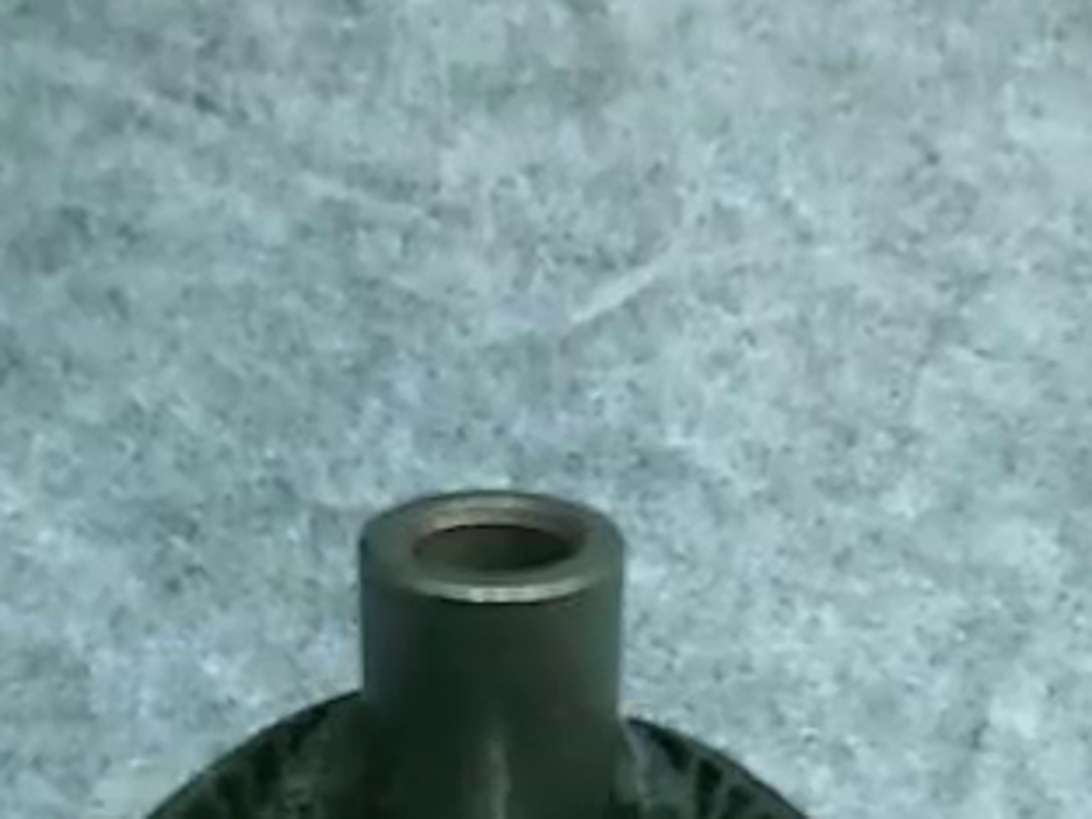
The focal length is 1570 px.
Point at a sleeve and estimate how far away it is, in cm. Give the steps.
Position in the image: (488, 659)
Edges: (378, 764), (623, 760)
Size in pixels = sqrt((623 - 378)^2 + (764 - 760)^2) = 245 px
Actual size: about 1.7 cm
Depth = focal length * actual size / size in pixels = 1570 * 1.7 / 245 = 10.9 cm
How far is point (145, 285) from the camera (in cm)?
15.2
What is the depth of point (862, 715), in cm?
15.6
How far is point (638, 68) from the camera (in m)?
0.157
